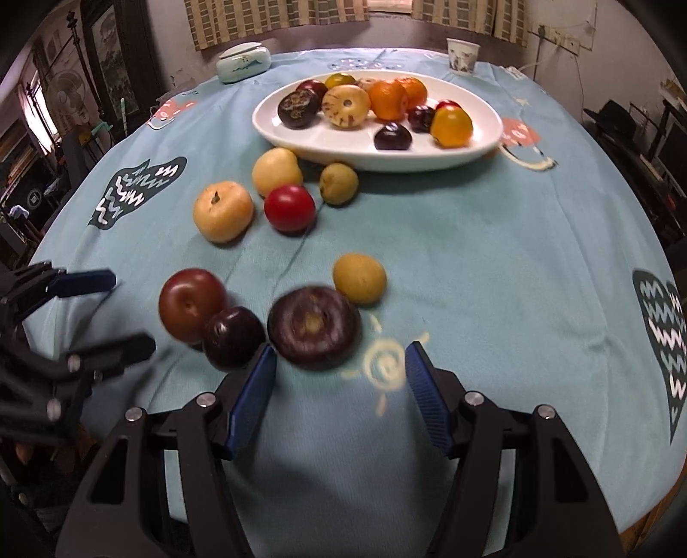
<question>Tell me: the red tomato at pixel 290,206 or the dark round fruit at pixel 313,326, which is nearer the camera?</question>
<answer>The dark round fruit</answer>
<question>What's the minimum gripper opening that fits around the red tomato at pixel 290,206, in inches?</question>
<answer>About 1.2 inches</answer>
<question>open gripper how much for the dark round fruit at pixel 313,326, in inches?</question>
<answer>About 1.6 inches</answer>
